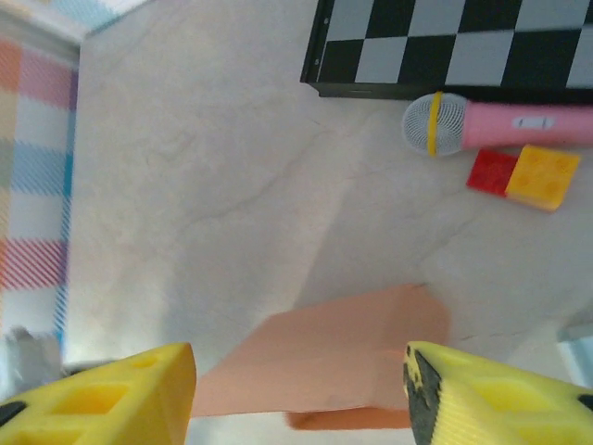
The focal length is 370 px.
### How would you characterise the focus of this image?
Soft and slightly blurry.

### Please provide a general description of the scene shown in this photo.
The photo looks down on a pale, marbled surface on which several objects rest, including a checkered board, a pink microphone, small red and yellow blocks, and a folded tan item. Two yellow gripper fingers are visible at the lower edge, and a colourful checked fabric appears on the left.

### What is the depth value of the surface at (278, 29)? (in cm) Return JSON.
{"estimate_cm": 43.3}

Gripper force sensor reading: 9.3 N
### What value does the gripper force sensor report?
The gripper force sensor reports 9.3 N.

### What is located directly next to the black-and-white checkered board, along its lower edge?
A pink microphone is next to the lower edge of the checkered board.

